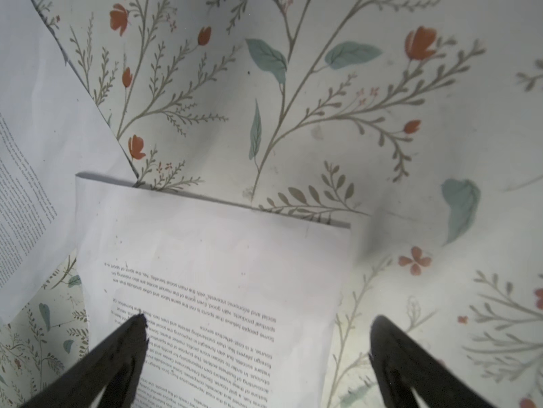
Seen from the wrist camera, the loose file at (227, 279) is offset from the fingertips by 2 centimeters to the left.
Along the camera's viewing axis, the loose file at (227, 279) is 15 centimeters out.
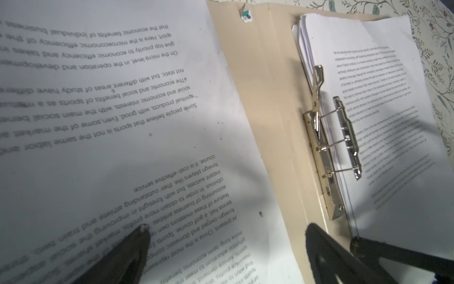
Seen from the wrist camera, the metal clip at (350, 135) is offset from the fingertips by 12 centimeters to the right.
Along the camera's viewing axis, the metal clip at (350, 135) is 16 centimeters out.
